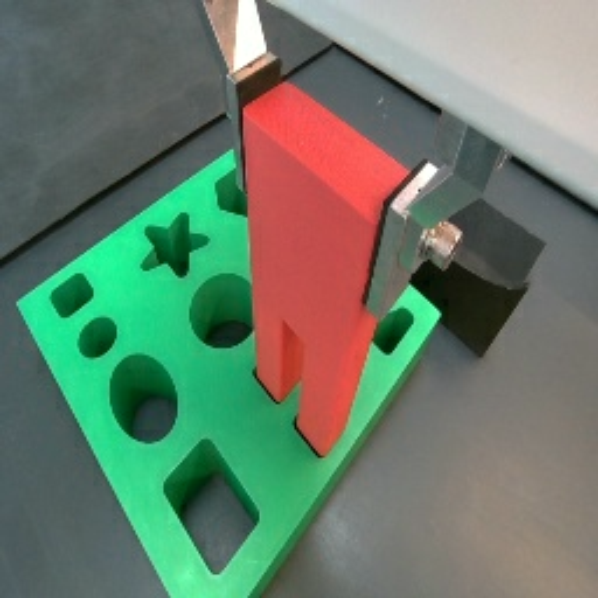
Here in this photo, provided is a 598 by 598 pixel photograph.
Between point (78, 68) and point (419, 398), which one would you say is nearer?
point (419, 398)

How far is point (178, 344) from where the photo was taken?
0.856ft

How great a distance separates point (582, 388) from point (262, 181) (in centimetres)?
32.8

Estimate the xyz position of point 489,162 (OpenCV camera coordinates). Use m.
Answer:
(0.045, -0.024, 0.083)

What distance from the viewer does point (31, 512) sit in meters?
0.251

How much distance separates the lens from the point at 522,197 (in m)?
0.426

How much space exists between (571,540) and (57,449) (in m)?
0.377

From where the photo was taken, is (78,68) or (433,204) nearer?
(433,204)

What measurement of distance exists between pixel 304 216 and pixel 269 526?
14.4cm

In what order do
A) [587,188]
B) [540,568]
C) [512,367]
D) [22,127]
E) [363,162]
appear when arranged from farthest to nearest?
[22,127]
[512,367]
[540,568]
[363,162]
[587,188]

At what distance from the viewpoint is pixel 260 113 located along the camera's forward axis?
0.436 feet

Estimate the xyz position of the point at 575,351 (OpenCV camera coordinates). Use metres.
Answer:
(0.260, 0.034, 0.331)

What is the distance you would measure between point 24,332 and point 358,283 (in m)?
0.318

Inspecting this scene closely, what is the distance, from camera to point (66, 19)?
361 mm

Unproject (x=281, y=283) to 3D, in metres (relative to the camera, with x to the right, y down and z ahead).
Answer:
(-0.005, -0.006, 0.166)

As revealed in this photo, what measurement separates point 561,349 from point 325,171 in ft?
1.065

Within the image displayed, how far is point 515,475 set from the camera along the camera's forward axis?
0.277 m

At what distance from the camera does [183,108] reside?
433 millimetres

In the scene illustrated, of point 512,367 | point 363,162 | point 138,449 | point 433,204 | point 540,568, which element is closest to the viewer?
point 433,204

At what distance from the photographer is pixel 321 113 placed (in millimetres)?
133

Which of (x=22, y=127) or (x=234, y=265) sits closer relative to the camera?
(x=234, y=265)

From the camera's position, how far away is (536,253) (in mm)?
341

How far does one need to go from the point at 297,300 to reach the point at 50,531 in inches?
8.70
